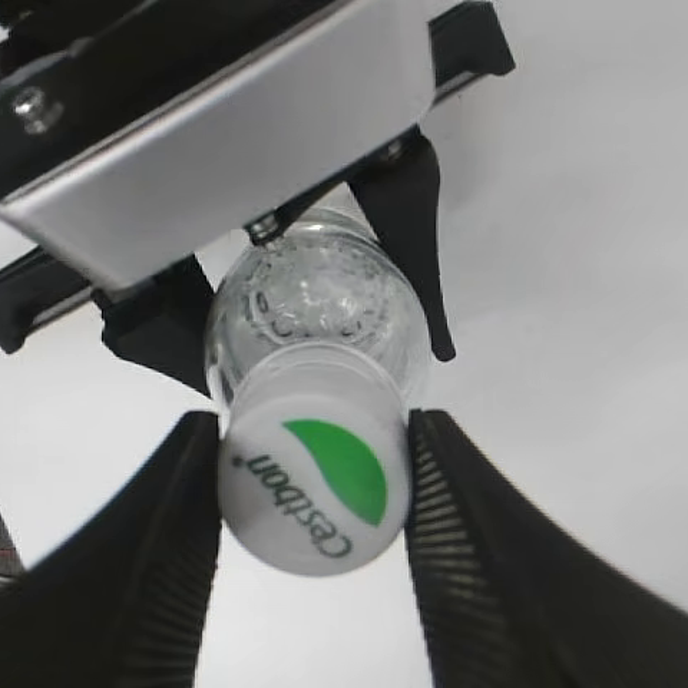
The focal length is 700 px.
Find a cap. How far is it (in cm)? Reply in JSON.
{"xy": [314, 447], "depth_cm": 10.6}
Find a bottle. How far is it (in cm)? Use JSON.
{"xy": [317, 350], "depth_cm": 12.4}
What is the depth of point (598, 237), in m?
0.279
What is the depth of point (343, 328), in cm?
16.2
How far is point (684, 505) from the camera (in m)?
0.301
